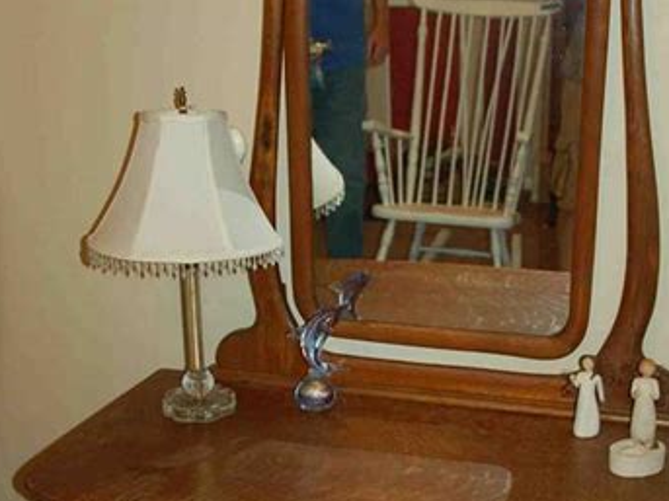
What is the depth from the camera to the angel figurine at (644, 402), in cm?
165.1
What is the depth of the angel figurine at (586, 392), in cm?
173.4
